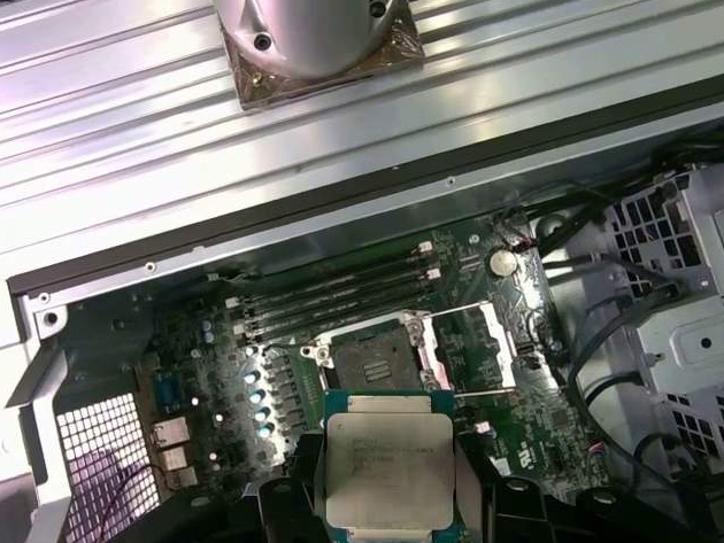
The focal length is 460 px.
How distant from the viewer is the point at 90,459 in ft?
0.812

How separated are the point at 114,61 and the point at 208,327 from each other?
0.249 meters

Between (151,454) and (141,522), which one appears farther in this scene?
(151,454)

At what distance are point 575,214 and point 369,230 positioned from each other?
0.179m

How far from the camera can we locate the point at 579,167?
28.4cm

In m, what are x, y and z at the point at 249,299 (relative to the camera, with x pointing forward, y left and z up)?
(0.343, 0.084, -0.021)

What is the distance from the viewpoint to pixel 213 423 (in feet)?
1.113

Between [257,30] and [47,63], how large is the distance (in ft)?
0.640

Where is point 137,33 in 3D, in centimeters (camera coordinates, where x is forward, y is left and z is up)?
(39.6, 19.6, 20.7)

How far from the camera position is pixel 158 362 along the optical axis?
1.052 feet

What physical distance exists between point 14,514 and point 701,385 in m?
0.467

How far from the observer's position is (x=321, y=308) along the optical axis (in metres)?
0.345

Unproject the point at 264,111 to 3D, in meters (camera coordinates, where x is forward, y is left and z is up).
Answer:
(0.386, 0.082, 0.135)

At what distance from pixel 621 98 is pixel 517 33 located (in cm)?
10.1

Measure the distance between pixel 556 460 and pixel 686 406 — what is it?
98 millimetres

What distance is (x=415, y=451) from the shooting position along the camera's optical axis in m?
0.152

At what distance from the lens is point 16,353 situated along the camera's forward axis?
0.201 metres

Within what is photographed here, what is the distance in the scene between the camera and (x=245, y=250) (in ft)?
0.661

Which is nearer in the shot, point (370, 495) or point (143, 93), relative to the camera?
point (370, 495)

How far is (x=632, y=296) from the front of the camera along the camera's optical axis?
0.348 m

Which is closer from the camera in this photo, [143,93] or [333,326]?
[333,326]

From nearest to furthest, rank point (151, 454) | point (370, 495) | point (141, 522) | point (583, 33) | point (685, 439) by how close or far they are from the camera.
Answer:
1. point (141, 522)
2. point (370, 495)
3. point (151, 454)
4. point (685, 439)
5. point (583, 33)

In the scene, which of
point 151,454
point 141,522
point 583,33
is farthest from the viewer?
point 583,33
